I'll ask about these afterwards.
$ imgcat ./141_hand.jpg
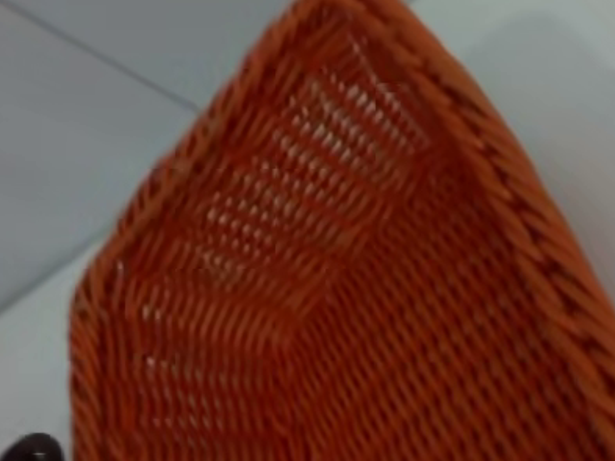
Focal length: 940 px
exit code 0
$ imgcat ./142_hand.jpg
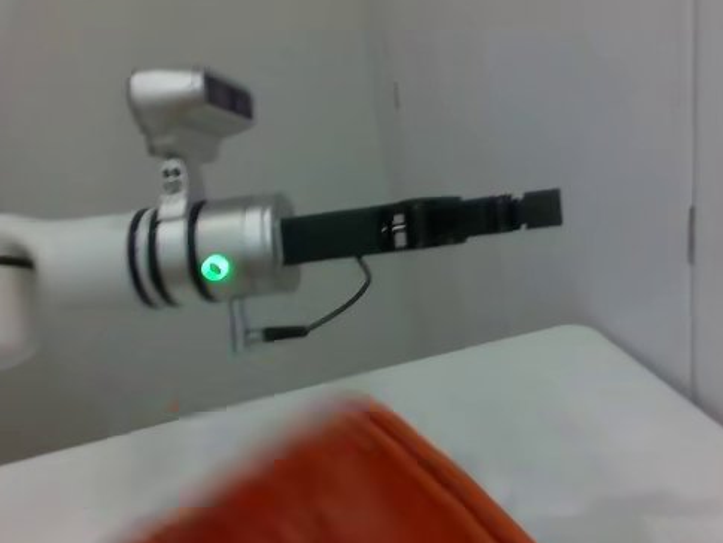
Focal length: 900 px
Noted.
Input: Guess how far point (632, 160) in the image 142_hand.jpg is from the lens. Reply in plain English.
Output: Depth: 74.4 centimeters.
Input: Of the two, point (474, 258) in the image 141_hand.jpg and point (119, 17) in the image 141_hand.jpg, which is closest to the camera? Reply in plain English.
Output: Closer: point (474, 258) in the image 141_hand.jpg
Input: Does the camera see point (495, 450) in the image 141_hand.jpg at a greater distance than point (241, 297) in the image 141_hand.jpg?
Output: no
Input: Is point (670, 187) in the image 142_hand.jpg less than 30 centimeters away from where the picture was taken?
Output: no
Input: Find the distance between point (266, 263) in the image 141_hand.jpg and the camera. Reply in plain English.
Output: 43.4 centimeters, roughly.
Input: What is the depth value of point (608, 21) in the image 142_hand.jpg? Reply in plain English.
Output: Around 73.2 centimeters.
